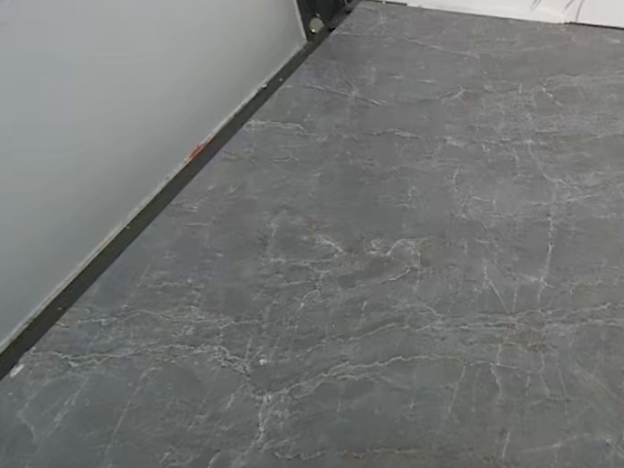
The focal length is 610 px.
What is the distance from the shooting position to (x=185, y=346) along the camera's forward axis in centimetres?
29.0

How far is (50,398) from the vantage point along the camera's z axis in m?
0.29

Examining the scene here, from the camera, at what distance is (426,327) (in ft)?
0.86

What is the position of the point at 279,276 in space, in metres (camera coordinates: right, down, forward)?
(-0.011, 0.017, 0.304)

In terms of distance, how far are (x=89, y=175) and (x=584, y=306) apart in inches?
11.22

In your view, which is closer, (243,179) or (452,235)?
(452,235)

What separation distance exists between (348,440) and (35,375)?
0.439 ft

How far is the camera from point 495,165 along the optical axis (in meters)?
0.32

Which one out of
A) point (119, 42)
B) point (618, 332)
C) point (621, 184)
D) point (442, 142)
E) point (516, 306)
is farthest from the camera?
point (119, 42)

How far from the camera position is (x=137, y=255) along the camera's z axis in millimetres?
336

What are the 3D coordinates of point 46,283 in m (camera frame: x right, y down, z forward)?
(-0.128, 0.021, 0.389)

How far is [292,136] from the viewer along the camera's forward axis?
378mm

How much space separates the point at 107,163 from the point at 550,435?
296mm

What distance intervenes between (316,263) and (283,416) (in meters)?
0.07

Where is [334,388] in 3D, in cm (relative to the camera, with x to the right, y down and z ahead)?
(1.2, 5.6, 25.5)

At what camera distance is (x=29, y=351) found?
0.31m

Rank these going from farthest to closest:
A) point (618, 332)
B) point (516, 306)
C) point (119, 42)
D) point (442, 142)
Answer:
point (119, 42) > point (442, 142) > point (516, 306) > point (618, 332)

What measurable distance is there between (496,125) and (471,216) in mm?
73

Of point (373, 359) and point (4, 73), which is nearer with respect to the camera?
point (373, 359)

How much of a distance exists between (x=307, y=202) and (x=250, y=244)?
0.111 feet

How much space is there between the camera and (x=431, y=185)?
32.1 cm

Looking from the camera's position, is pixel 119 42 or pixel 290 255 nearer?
pixel 290 255

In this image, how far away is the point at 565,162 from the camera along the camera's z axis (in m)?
0.31
